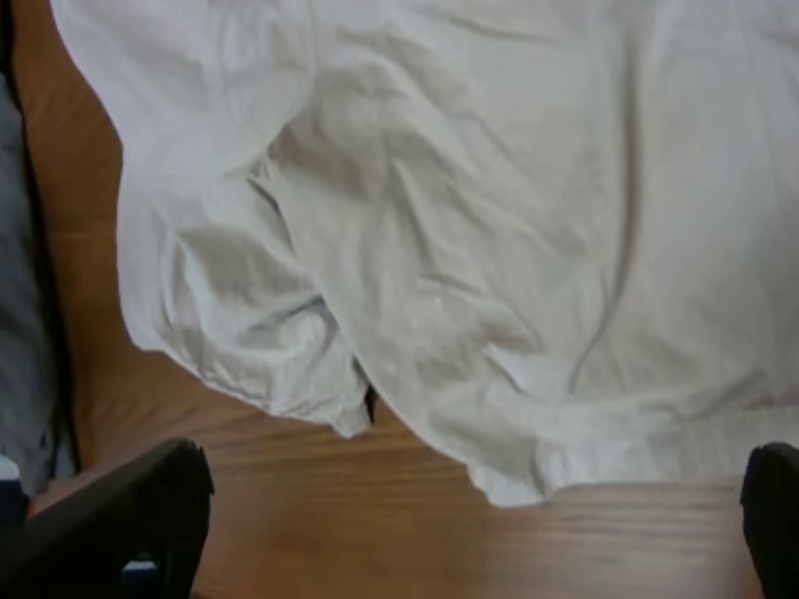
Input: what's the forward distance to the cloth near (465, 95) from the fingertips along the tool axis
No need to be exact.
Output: Roughly 32 centimeters.
